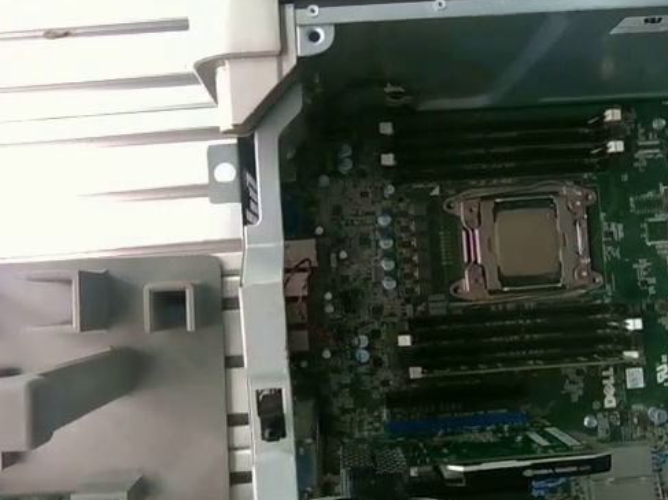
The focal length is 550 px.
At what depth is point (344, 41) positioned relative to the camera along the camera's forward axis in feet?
0.77

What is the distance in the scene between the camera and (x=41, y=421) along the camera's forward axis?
23.3 cm

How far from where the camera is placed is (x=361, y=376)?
35.2cm

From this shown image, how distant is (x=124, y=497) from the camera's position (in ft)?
1.10

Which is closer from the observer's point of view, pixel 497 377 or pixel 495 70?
pixel 495 70

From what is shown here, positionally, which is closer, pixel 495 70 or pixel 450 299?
pixel 495 70

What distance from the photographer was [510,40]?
257 millimetres

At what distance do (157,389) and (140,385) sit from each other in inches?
0.45

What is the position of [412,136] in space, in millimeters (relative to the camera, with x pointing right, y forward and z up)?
(52, 360, 75)

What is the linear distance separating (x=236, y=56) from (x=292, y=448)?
152mm

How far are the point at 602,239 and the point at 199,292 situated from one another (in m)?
0.27

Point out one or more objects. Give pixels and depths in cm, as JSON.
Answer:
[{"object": "socket", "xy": [521, 240], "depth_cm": 35.3}, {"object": "grey holder", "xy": [40, 340], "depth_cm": 36.3}]

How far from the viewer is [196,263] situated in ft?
1.22

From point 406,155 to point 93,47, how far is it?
23.2 centimetres

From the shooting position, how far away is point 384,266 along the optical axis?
0.35m

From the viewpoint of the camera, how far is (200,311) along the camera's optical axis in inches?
14.41

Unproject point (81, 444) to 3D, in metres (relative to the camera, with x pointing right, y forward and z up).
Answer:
(-0.169, 0.359, -0.130)

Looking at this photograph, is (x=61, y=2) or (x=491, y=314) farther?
(x=61, y=2)
